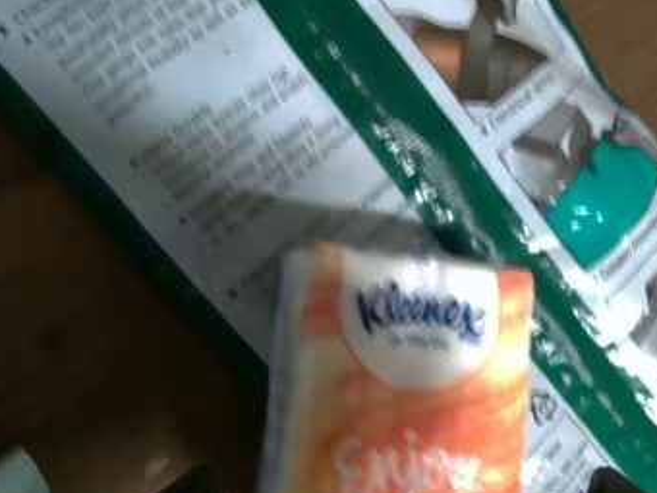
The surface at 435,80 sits 0.151 m from the camera.
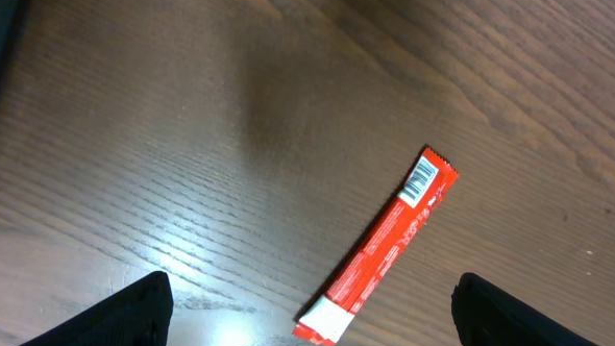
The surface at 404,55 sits 0.226 m from the camera.
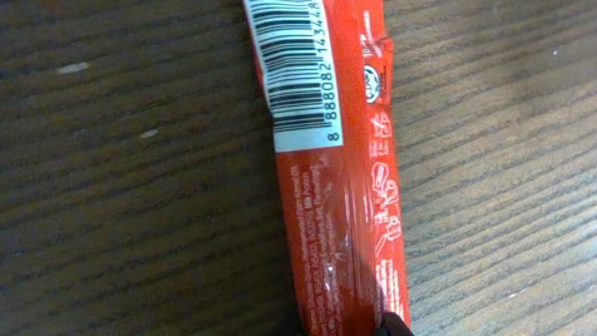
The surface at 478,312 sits 0.108 m from the camera.
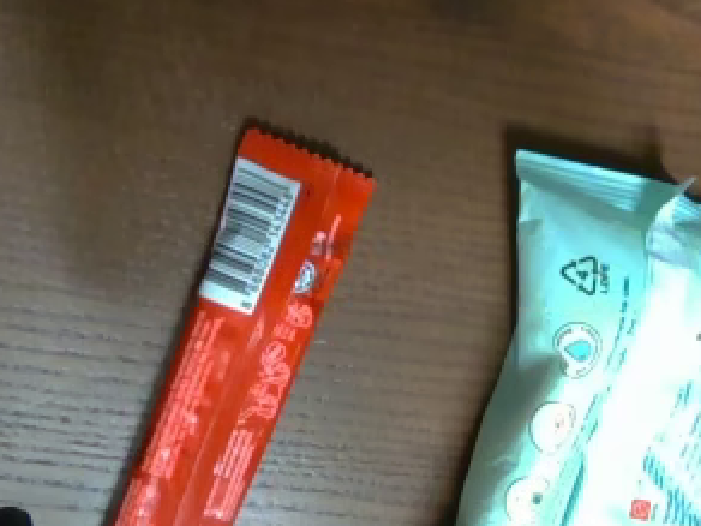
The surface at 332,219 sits 0.185 m from the camera.
